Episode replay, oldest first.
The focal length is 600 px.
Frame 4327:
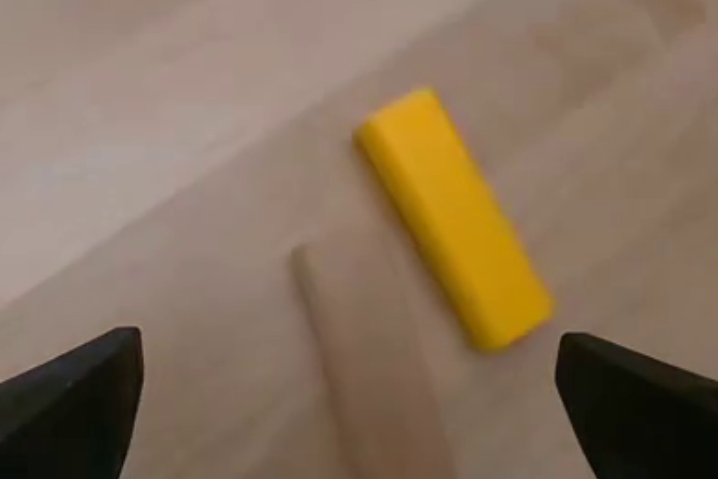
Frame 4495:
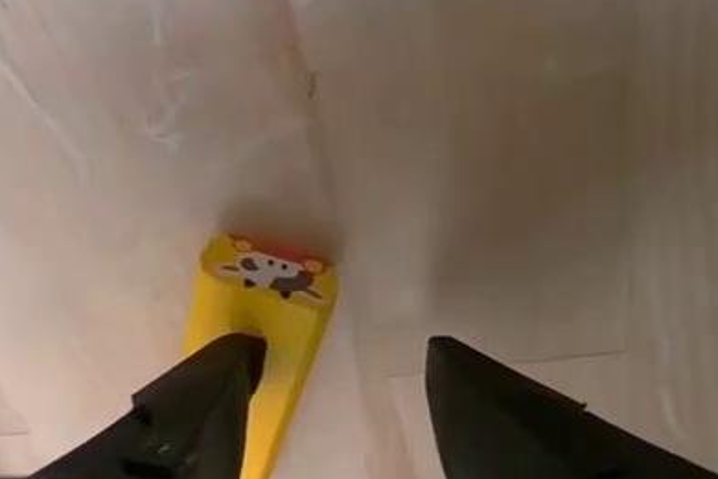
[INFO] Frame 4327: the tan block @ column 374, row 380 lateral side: Right.
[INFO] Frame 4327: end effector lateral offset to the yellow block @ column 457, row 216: Right 35 mm.
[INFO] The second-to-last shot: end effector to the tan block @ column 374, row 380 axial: 56 mm.
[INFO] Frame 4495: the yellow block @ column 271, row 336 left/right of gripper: Left.
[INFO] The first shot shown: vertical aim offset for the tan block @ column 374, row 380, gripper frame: Down 38 mm.
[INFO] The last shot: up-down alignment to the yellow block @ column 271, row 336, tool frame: Up 7 mm.
